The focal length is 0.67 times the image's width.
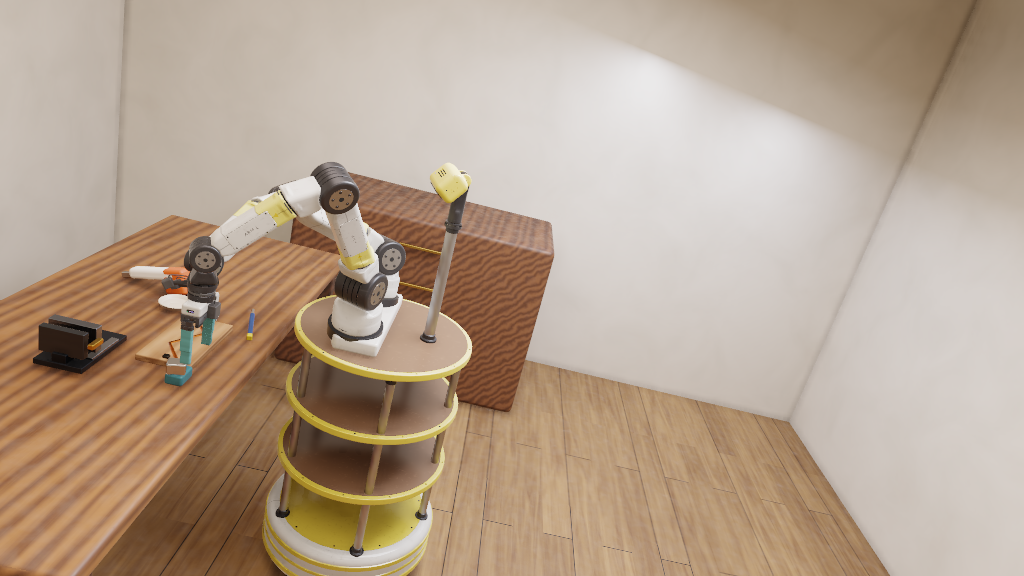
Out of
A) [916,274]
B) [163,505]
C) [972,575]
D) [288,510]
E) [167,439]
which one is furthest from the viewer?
[916,274]

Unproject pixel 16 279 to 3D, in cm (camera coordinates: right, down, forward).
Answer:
(-244.2, -4.2, 340.6)

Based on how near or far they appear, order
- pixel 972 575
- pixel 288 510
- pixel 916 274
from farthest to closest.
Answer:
pixel 916 274 > pixel 972 575 > pixel 288 510

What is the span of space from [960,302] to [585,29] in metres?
2.29

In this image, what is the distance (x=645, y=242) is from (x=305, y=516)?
253.2 cm

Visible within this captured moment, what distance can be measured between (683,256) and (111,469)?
10.762ft

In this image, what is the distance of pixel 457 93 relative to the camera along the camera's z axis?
3.85 metres

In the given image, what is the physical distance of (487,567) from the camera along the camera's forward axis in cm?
265.0

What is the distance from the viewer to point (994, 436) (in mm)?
2821

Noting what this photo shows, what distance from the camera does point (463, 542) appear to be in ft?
9.00

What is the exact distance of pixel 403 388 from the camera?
7.880 ft

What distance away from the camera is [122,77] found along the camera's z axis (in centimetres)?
387.9

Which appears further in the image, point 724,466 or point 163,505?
point 724,466

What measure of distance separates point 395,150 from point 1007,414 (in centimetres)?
319.5

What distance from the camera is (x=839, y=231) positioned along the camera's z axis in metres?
4.06

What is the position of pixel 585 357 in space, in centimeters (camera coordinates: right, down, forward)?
(46.7, 44.2, 439.1)

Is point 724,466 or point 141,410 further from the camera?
point 724,466

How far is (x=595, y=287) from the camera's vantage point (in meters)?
4.23

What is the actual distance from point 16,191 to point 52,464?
7.640 feet

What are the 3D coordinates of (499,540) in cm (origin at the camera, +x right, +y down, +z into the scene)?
(-5.1, 102.5, 280.5)

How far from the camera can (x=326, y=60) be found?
381.5 cm

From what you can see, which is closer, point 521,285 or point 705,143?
point 521,285

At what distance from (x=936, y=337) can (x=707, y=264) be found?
1.26m
